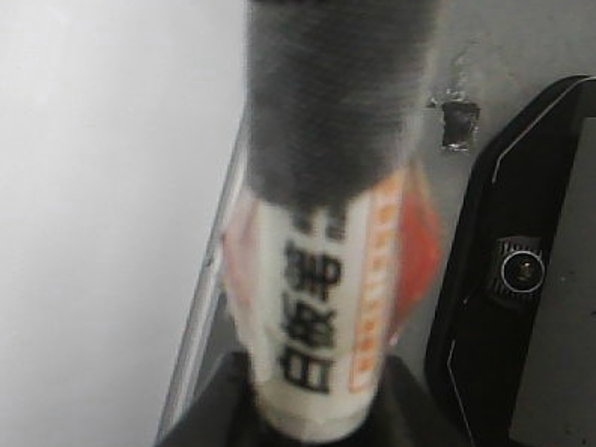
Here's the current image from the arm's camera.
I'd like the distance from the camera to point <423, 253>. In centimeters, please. 9.9 centimeters
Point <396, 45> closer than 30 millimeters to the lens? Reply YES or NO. NO
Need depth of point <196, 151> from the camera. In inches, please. 13.3 inches
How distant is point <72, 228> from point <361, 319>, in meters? 0.233 meters
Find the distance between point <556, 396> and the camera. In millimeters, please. 752 millimeters
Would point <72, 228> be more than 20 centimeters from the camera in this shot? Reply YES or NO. YES
